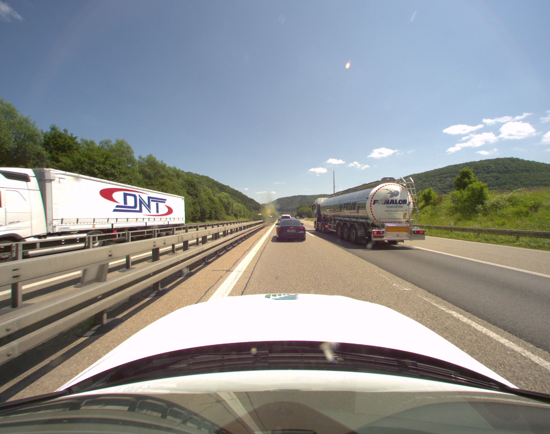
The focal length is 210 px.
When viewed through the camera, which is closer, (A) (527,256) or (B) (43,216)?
(A) (527,256)

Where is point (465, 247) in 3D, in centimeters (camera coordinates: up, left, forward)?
(-147, -873, 964)

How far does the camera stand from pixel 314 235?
16.5 metres

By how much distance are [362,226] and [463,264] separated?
4.67 metres

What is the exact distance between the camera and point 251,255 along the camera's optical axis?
822 cm

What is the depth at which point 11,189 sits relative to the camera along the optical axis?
327 inches

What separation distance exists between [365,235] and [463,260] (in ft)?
13.2

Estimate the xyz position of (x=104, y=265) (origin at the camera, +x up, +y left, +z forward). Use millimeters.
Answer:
(-700, 2473, 2918)

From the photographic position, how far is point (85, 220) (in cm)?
1125

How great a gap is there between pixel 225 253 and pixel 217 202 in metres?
73.0

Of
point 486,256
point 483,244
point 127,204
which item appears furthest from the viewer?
point 127,204

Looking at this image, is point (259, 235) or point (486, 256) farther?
point (259, 235)

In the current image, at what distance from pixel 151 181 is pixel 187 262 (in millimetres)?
47736

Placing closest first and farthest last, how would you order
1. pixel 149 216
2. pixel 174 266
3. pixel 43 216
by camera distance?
1. pixel 174 266
2. pixel 43 216
3. pixel 149 216

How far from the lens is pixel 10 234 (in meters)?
5.25

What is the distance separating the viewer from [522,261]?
658 cm

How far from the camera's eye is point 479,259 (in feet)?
22.6

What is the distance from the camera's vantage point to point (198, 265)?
6643 millimetres

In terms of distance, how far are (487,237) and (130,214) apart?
2270 cm

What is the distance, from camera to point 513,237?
10750mm

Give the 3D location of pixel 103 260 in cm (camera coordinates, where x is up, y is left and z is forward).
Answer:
(-58, 232, 273)

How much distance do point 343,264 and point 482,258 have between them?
5146 millimetres

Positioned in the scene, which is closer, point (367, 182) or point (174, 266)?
point (174, 266)
